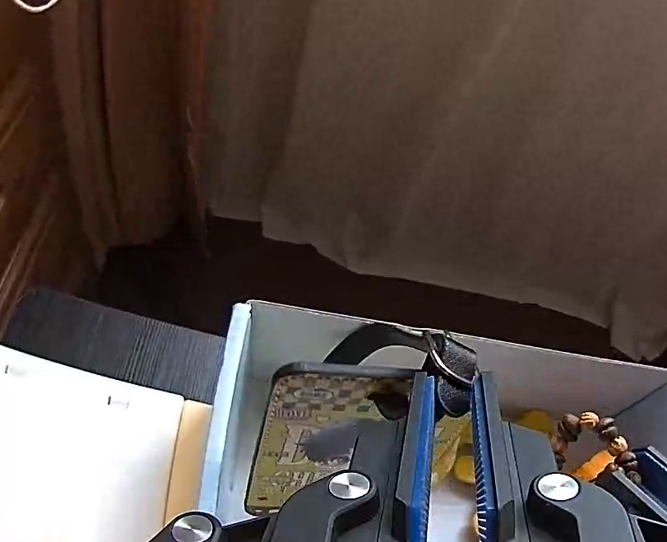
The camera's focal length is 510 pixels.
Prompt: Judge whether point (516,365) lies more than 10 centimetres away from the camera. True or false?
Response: true

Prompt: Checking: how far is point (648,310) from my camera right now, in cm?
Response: In this image, the depth of point (648,310) is roughly 100.4 centimetres.

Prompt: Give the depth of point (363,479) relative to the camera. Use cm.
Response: Seen from the camera, point (363,479) lies at a depth of 8.2 centimetres.

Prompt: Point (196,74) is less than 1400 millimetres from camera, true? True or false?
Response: true

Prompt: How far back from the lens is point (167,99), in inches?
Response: The camera is separated from point (167,99) by 28.6 inches.

